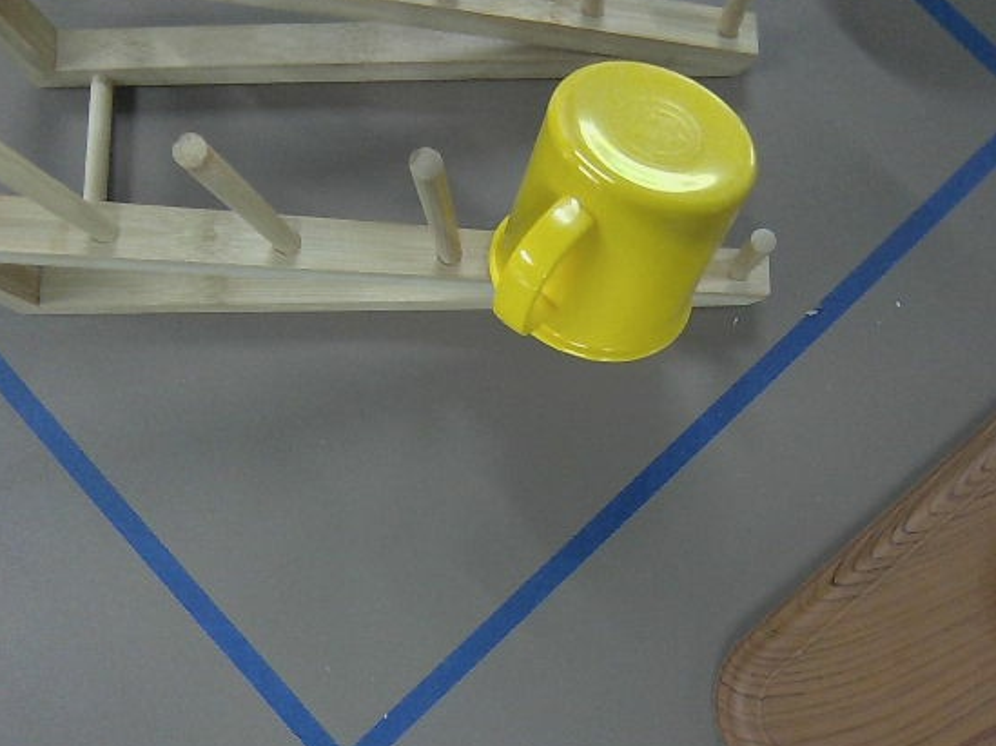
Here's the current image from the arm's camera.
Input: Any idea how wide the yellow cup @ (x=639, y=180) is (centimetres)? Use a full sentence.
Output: The width of the yellow cup @ (x=639, y=180) is 6.3 centimetres.
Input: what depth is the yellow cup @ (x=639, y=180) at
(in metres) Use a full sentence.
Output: The distance between the lens and the yellow cup @ (x=639, y=180) is 0.236 metres.
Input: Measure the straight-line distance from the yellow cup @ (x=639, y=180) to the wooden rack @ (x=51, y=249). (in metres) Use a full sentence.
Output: The distance from the yellow cup @ (x=639, y=180) to the wooden rack @ (x=51, y=249) is 0.186 metres.
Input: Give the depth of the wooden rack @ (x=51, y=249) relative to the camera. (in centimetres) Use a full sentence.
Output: The wooden rack @ (x=51, y=249) appears at a camera distance of 26.9 centimetres.
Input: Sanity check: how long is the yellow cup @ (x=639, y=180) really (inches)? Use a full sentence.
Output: The actual length of the yellow cup @ (x=639, y=180) is close to 3.6 inches.
